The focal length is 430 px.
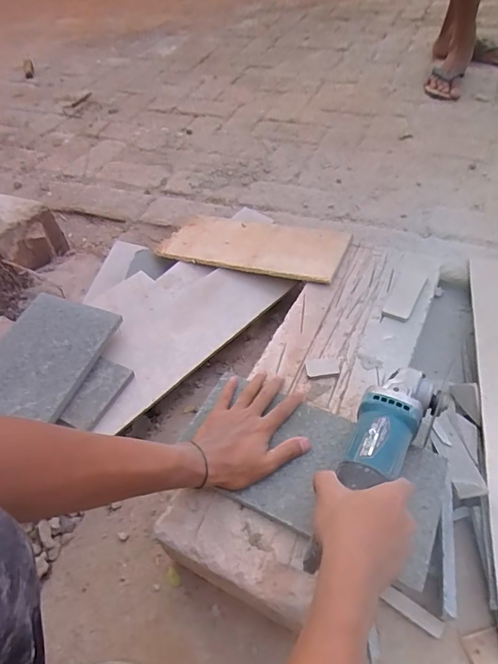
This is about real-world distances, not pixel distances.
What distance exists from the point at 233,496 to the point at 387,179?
0.85 metres

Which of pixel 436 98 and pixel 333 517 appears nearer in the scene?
pixel 333 517

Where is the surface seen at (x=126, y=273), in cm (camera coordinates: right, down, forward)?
(-22.8, -10.8, 79.5)

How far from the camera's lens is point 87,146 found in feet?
4.15

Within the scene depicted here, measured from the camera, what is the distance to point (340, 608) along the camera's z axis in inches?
11.24

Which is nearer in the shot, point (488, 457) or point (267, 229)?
point (488, 457)

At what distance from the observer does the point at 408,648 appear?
465mm

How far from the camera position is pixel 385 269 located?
73.8cm

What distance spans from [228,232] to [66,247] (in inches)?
15.83

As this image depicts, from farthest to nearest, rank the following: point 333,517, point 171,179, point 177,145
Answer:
point 177,145
point 171,179
point 333,517

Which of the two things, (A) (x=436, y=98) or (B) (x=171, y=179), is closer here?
(B) (x=171, y=179)

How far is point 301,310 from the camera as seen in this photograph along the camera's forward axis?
0.69m

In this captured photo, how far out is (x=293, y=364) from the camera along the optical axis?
614mm

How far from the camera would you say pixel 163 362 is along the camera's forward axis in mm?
665

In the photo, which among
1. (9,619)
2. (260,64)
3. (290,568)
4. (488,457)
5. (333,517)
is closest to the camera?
(9,619)

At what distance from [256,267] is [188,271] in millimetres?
134

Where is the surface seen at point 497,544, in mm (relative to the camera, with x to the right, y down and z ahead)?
(286, 245, 492)

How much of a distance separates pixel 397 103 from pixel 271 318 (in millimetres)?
931

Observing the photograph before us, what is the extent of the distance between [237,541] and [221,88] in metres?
1.44

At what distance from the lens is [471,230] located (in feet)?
2.88

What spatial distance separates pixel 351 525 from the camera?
13.42 inches

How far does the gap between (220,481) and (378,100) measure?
4.307ft

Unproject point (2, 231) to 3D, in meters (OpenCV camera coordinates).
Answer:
(-0.484, -0.198, 0.837)
